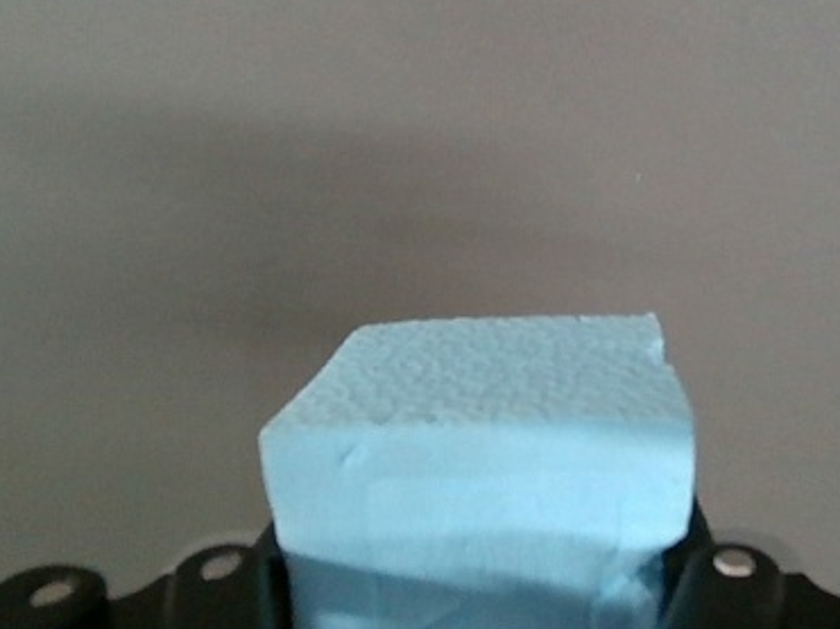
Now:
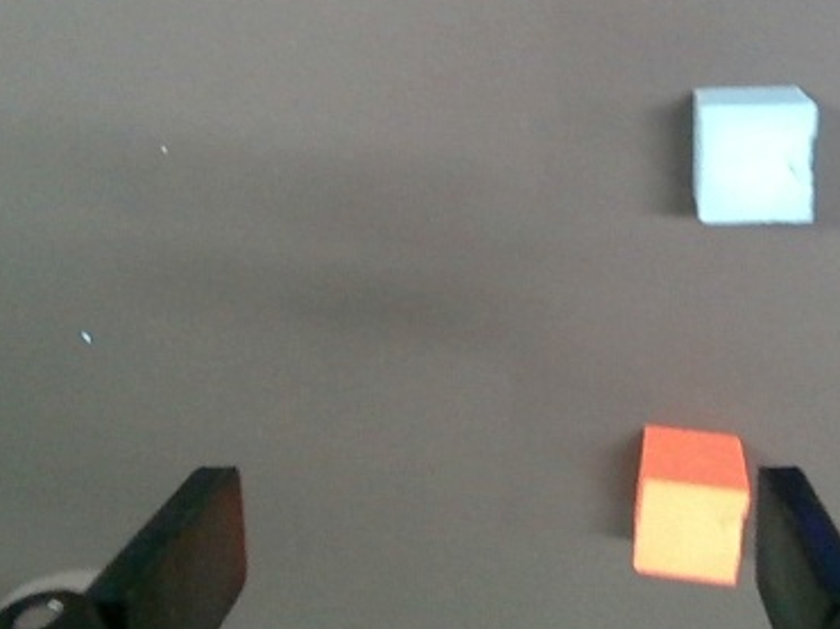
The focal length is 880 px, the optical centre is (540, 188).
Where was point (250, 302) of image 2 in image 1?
out of view
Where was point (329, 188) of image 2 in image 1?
[19, 127]
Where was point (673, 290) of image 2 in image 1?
[426, 250]
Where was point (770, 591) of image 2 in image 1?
on the gripper
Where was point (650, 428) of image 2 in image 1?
hidden
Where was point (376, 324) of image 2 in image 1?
[87, 288]
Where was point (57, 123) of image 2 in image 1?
out of view
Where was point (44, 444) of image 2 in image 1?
out of view
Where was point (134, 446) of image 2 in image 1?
out of view
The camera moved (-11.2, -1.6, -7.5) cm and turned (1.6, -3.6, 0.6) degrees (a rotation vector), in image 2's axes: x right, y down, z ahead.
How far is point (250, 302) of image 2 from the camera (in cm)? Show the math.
Match in image 1: out of view, so can't triangulate
Depth ≈ 57.2 cm
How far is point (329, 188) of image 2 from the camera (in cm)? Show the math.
Match in image 1: (19, 127)
Lens distortion: small
Corrected for the turn = (19, 127) rotated by (-1.6, 3.6, -0.6) degrees = (91, 158)
Disparity in x = 91 - 329 = -238 px
Pixels from centre = 91 - 540 = -449 px
Depth = (focal length * move right - pixels from centre * move ahead) / disparity = (880 * (-11.2) - (-449) * (-7.5)) / (-238) = (-9856 - 3367.5) / (-238) = -13223.5 / (-238) = 55.6 cm
